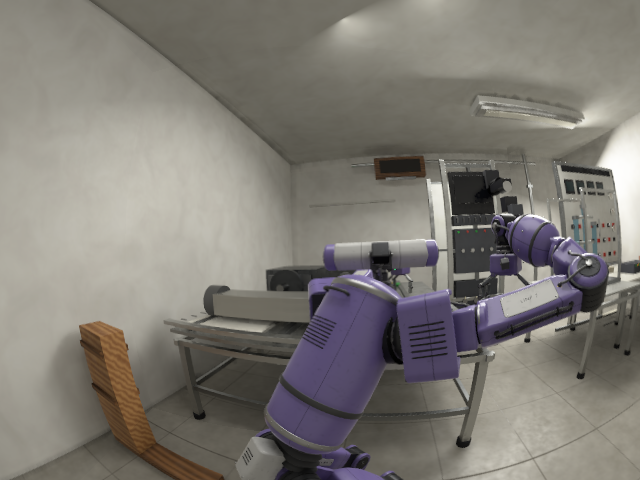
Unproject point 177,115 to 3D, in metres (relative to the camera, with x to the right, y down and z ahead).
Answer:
(-1.436, -1.254, 1.990)

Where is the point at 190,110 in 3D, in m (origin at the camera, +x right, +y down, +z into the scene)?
(-1.401, -1.401, 2.172)

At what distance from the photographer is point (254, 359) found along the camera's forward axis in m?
1.31

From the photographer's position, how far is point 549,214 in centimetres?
195.4

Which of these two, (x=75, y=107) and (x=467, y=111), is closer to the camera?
(x=75, y=107)

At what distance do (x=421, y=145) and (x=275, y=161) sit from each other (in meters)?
2.86

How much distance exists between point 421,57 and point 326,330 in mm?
2753

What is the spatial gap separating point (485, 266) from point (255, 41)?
346.5 cm

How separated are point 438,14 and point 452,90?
51.96 inches

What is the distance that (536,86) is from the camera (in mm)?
1867

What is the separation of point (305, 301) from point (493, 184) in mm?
2423

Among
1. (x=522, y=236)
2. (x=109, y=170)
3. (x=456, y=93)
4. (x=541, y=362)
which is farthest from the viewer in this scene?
(x=456, y=93)

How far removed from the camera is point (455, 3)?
1141mm

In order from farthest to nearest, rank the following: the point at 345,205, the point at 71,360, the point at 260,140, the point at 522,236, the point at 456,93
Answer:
the point at 345,205 > the point at 260,140 > the point at 456,93 > the point at 71,360 > the point at 522,236

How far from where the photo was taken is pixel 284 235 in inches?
192.74

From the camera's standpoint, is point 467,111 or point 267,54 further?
point 467,111

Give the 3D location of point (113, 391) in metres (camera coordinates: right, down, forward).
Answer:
(-1.142, 0.838, 0.843)

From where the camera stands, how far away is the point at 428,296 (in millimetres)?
439

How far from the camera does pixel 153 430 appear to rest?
1.14 metres

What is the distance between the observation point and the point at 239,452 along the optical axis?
1123 mm

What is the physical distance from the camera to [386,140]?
164.16 inches

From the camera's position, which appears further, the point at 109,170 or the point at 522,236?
the point at 109,170

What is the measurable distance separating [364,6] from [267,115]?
7.046ft
